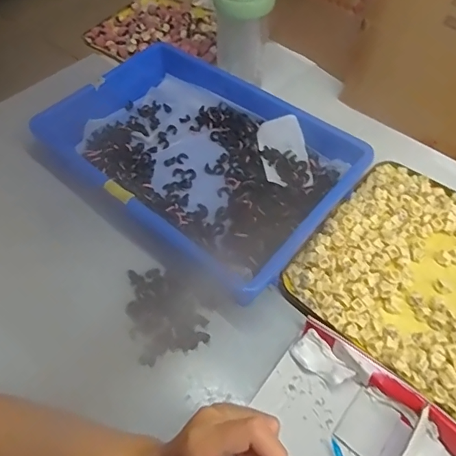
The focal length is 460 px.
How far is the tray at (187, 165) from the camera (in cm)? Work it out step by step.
Edge pixels: (46, 109), (276, 280)
Physical size ≈ 36.9 cm
Size in pixels = √((276 − 46)² + (280 − 109)²) = 287 px
Distance = focal length × physical size ÷ size in pixels = 460 × 36.9 ÷ 287 = 59.1 cm
